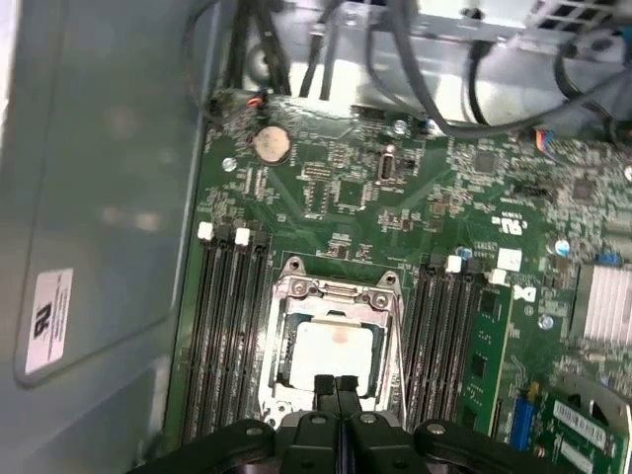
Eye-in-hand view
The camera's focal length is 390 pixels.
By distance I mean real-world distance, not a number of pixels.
The estimated distance from the spot at pixel (232, 247) to the spot at pixel (227, 209) is 2.3 cm.
When the spot at pixel (72, 241) and the cpu cover at (336, 292) are compared by camera distance, the farther is the cpu cover at (336, 292).
The spot at pixel (123, 390) is at a depth of 17.9 cm.
Looking through the camera, the spot at pixel (232, 247) is about 22.1 cm away.
Of the two, the spot at pixel (227, 209) and the spot at pixel (176, 109), the one nearest the camera is the spot at pixel (176, 109).
